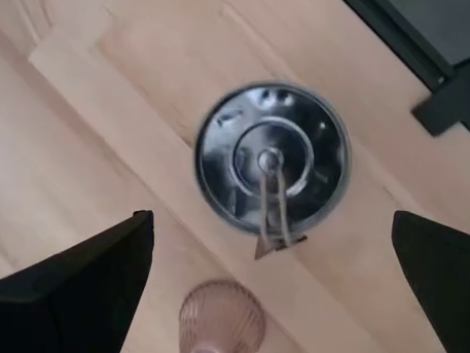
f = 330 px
Q1. What is the depth gap between the gripper fingertips and the silvery candle stick holder at x=269, y=159, along the approach direction only? A rough figure will do.
A1. 60mm

